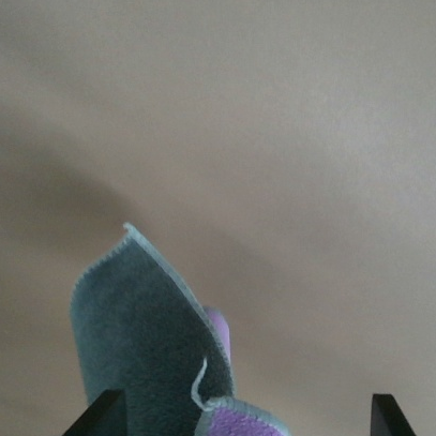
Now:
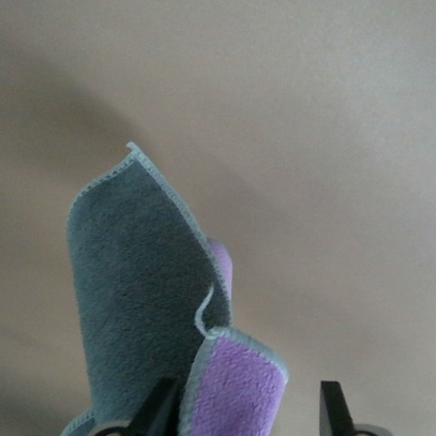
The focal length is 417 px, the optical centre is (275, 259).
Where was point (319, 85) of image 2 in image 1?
[302, 148]
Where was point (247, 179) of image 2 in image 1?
[242, 240]
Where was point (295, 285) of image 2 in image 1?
[298, 337]
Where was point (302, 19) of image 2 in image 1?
[280, 94]
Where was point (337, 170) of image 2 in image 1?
[328, 224]
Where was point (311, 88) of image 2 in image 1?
[294, 152]
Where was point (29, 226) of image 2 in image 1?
[36, 303]
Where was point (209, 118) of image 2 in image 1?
[201, 188]
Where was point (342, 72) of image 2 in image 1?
[322, 135]
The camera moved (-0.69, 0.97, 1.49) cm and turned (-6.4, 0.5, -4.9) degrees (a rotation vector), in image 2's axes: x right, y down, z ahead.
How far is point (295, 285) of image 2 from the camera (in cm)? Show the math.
Same point in image 1: (298, 337)
Lens distortion: small
With the camera's turn undone = (298, 337) rotated by (6.4, -0.5, 4.9) degrees = (289, 291)
Shift in x = 289 - 295 = -6 px, too small to triangulate
Depth ≈ 55.1 cm
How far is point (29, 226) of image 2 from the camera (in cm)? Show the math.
Same point in image 1: (36, 303)
Lens distortion: small
With the camera's turn undone = (36, 303) rotated by (6.4, -0.5, 4.9) degrees = (31, 236)
Shift in y = 236 - 226 = 10 px
Pixels from centre = 236 - 259 = -23 px
Depth = (focal length · move down - pixels from centre · move ahead) / shift = (417 · 0.97 - (-23) · 1.49) / 10 = (404.49 - (-34.27)) / 10 = 438.76 / 10 = 43.9 cm
